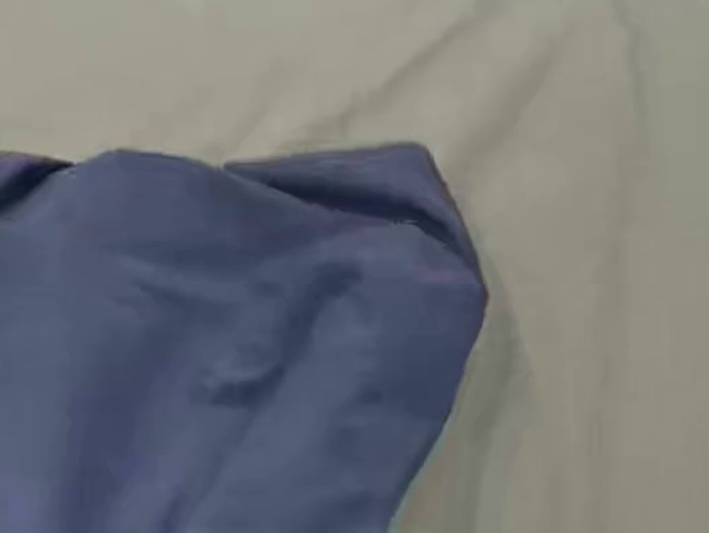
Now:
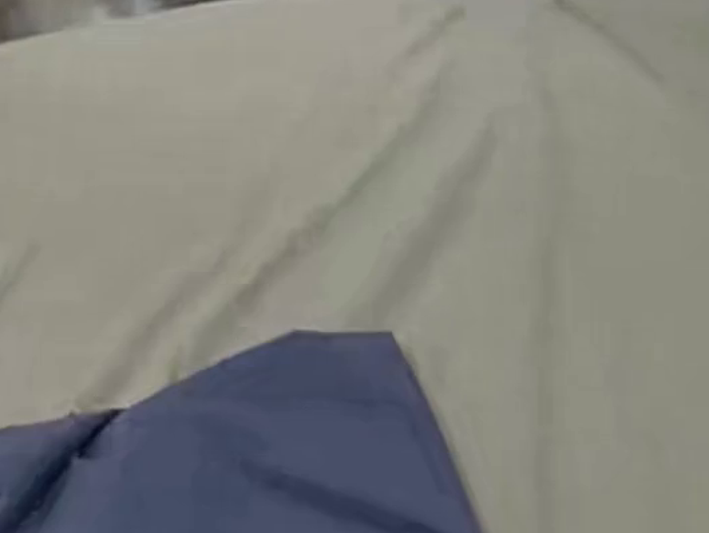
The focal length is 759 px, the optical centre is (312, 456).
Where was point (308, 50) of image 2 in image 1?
out of view
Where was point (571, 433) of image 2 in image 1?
[637, 405]
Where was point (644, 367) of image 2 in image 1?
out of view
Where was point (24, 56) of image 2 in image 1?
out of view
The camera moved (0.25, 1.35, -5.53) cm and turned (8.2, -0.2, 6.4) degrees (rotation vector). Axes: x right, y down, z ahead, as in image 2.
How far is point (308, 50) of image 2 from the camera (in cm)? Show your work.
Same point in image 1: out of view, so can't triangulate
Depth ≈ 61.6 cm
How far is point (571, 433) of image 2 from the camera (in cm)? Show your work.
Same point in image 1: (637, 405)
Lens distortion: too large to triangulate
Depth ≈ 27.3 cm
